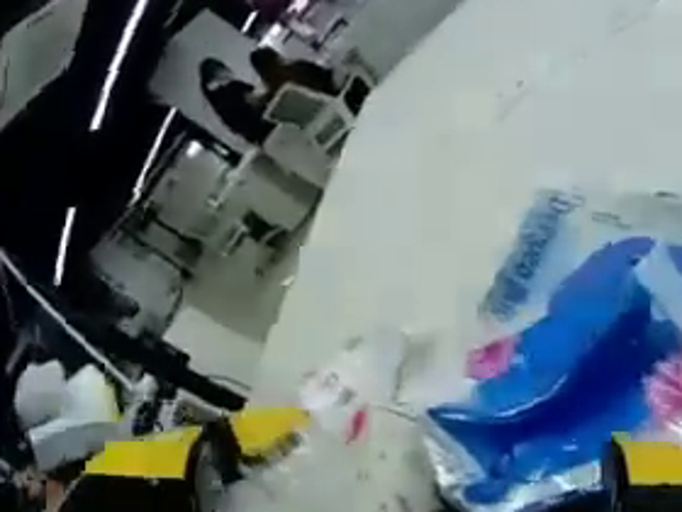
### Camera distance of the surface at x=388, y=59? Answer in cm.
118.6 cm.

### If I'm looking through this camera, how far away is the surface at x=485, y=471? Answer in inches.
8.7 in.

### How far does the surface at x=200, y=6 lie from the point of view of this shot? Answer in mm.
5093 mm.

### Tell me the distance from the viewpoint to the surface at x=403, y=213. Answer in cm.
59.8 cm.

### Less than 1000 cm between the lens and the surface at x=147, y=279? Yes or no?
Yes.

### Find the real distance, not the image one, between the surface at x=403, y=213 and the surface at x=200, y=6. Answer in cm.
550.2 cm.

